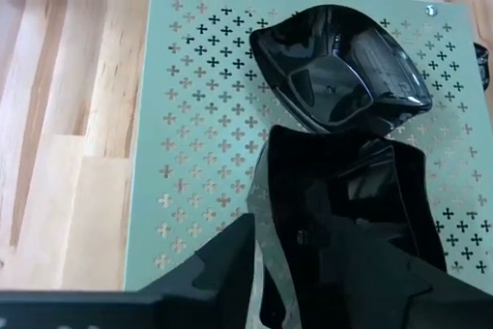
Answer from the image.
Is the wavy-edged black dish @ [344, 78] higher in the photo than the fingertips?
yes

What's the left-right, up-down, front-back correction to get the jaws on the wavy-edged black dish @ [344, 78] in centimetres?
right 3.3, up 4.7 and forward 9.8

